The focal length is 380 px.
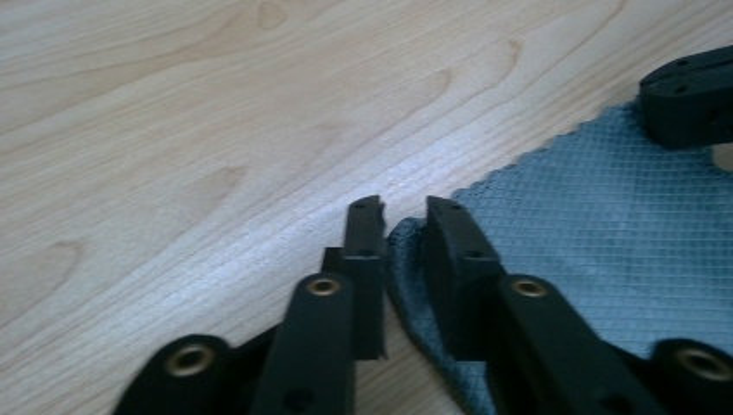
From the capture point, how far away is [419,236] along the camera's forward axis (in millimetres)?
97

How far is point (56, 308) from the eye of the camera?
0.10 m

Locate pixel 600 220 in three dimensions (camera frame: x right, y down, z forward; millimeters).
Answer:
(68, 4, 109)

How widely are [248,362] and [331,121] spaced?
0.287 feet

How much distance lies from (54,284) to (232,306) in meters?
0.05

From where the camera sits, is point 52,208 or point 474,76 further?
point 474,76

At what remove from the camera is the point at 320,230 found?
0.12 meters

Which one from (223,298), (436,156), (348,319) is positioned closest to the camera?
(348,319)

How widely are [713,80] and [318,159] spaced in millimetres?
122

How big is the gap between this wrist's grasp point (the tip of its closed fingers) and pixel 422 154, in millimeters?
30

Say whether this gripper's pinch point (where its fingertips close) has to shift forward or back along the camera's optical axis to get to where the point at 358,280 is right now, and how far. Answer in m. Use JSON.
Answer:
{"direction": "back", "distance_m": 0.041}

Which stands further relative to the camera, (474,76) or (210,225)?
(474,76)

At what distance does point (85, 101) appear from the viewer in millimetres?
128

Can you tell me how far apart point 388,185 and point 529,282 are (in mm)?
61

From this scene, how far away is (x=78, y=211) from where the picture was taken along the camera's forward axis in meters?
0.11

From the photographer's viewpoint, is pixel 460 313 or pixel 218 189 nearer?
pixel 460 313

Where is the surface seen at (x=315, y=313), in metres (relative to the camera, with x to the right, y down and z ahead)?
(-0.008, 0.017, 0.062)

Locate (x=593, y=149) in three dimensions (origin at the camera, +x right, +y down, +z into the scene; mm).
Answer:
(70, -18, 115)

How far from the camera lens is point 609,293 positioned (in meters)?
0.10

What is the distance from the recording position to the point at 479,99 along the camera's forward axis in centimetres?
13.7

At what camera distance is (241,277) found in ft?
0.35

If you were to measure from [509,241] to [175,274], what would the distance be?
0.307 ft

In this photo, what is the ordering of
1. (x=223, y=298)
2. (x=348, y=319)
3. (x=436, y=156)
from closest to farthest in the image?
(x=348, y=319) < (x=223, y=298) < (x=436, y=156)

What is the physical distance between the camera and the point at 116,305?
0.10m

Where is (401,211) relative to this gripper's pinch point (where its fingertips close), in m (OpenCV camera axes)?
(0.001, -0.006, 0.005)

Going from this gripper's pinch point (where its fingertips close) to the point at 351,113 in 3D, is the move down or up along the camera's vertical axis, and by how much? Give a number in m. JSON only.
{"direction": "up", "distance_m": 0.041}

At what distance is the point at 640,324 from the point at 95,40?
19.7 centimetres
